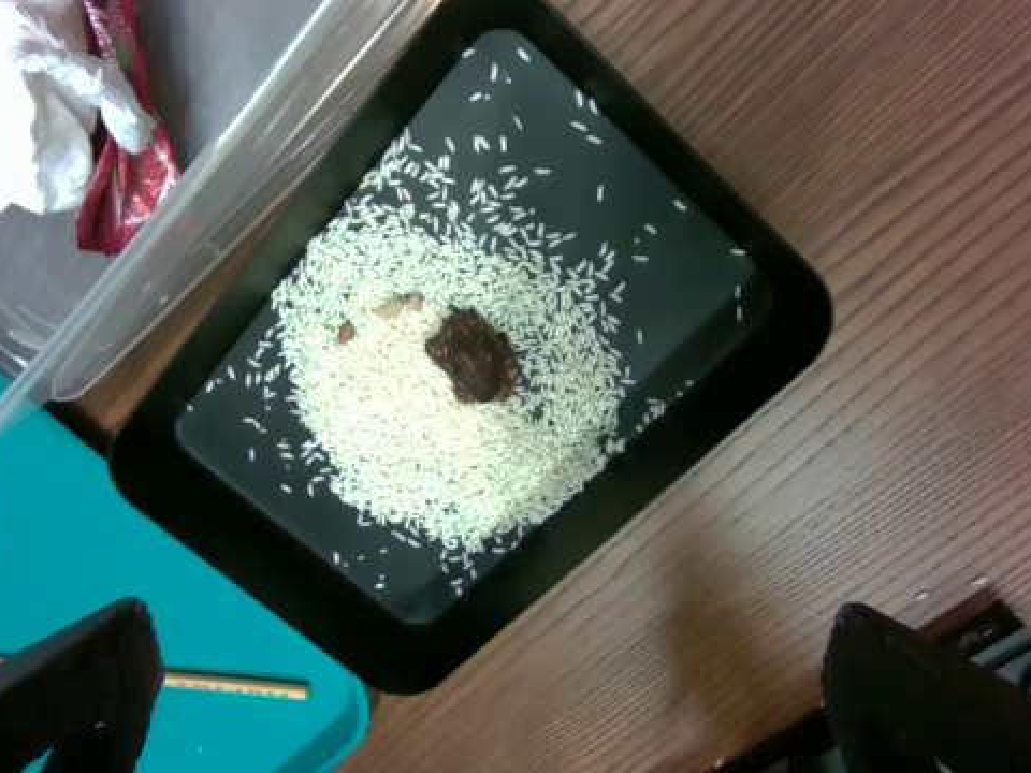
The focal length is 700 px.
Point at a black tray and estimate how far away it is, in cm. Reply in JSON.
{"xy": [286, 544], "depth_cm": 35.6}
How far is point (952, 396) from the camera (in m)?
0.306
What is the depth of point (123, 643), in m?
0.087
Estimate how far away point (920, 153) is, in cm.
27.4
